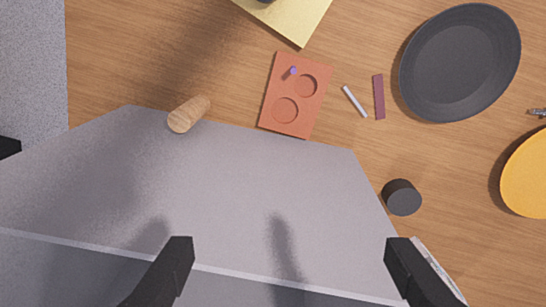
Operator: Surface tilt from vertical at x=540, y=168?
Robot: 90°
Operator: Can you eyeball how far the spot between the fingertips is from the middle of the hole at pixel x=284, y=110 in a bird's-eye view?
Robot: 1.9 cm
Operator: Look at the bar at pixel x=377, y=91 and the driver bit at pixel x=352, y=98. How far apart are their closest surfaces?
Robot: 1.1 cm
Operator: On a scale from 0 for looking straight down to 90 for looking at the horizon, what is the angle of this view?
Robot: 24°
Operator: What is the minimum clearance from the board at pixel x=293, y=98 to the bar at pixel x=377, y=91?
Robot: 5.7 cm
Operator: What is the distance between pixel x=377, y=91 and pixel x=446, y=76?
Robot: 9.2 cm
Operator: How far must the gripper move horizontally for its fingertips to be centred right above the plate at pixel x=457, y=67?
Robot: 22.2 cm
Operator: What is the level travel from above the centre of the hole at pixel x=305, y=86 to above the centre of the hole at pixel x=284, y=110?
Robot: 4.5 cm
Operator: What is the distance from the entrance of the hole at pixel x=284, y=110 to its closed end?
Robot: 0.7 cm
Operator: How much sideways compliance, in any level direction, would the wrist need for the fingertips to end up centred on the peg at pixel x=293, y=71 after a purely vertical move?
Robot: 4.1 cm
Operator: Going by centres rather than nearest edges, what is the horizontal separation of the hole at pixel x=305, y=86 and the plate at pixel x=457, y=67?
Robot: 19.7 cm
